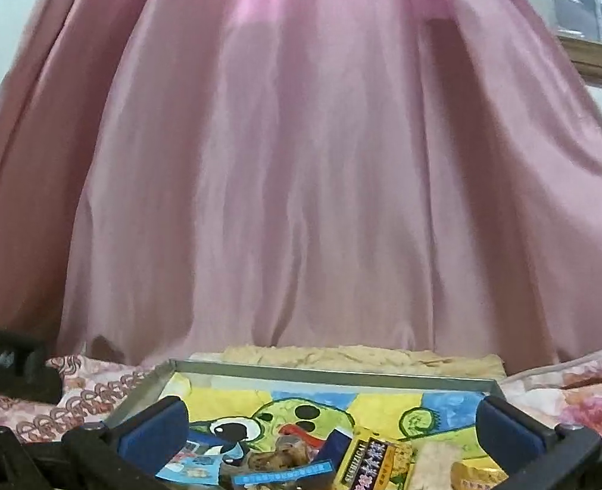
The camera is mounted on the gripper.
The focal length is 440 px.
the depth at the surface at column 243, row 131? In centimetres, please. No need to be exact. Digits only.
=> 69
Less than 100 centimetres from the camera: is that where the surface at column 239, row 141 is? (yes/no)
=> yes
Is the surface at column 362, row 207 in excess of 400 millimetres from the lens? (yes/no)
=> yes
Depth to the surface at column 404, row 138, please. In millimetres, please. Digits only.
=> 574
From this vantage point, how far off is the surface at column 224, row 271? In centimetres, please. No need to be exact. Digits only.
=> 70
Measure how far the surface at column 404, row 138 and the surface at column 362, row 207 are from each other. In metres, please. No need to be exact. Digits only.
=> 0.11
